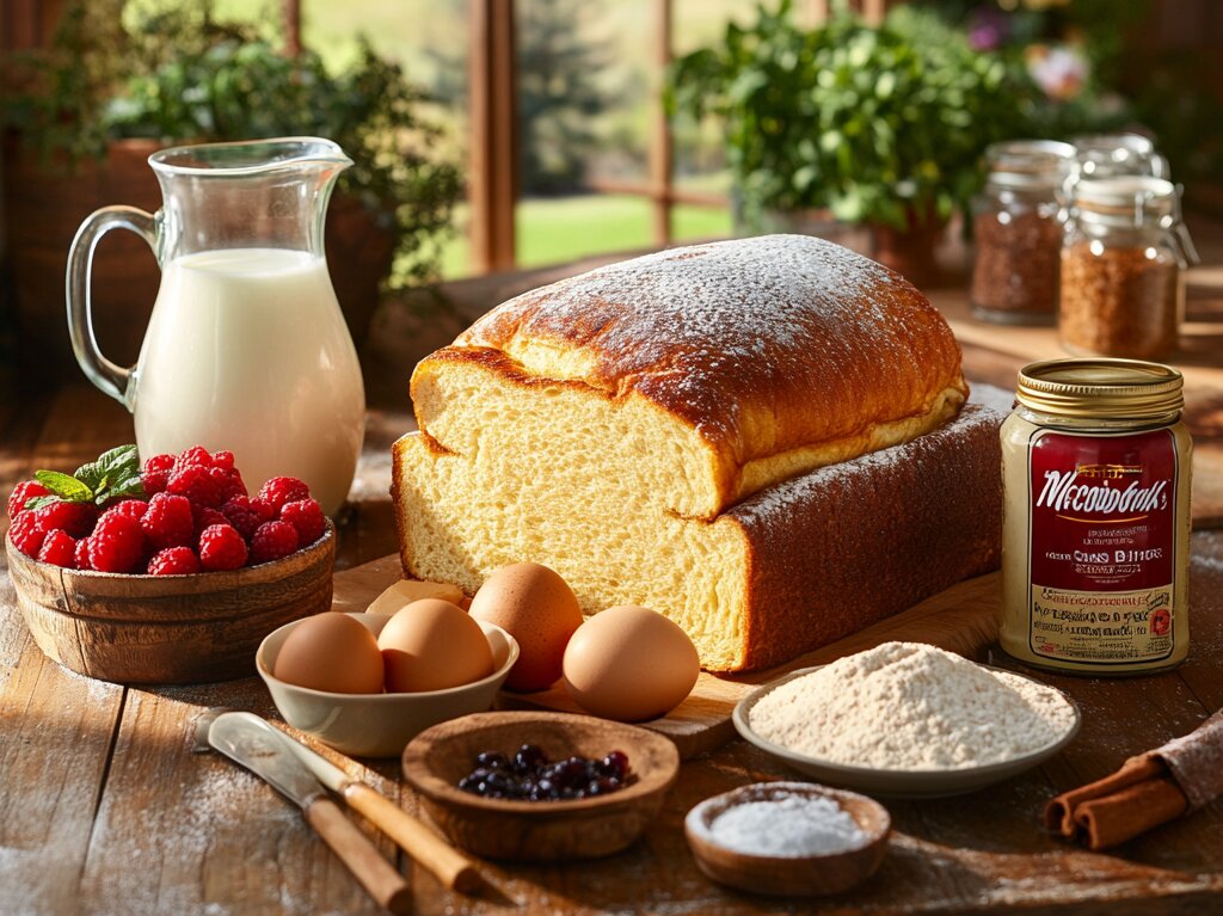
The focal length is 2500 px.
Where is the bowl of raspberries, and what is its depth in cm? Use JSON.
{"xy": [164, 565], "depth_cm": 93.8}
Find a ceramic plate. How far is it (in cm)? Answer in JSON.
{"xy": [896, 775], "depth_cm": 84.0}
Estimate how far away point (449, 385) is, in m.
1.04
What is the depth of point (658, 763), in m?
0.84
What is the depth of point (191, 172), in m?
1.07
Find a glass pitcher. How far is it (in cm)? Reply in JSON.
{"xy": [237, 313], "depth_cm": 109.5}
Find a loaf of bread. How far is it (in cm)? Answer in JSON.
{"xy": [711, 447], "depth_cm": 95.9}
